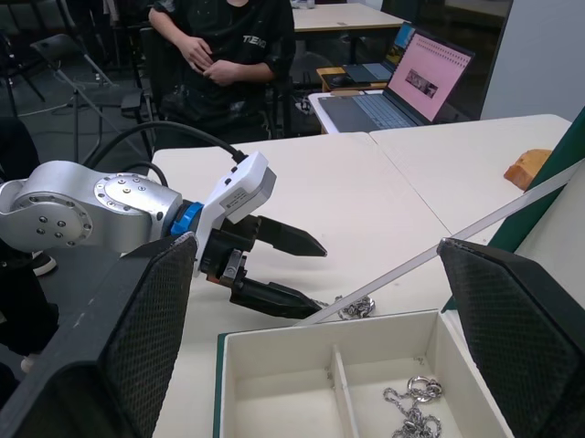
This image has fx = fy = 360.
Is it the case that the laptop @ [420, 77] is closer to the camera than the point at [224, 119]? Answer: Yes.
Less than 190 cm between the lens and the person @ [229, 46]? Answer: Yes.
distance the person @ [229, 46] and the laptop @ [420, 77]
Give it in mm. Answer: 623 mm.
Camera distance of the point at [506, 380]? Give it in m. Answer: 0.074 m.
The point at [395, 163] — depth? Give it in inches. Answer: 22.4 in.
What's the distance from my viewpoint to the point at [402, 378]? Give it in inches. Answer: 11.1 in.
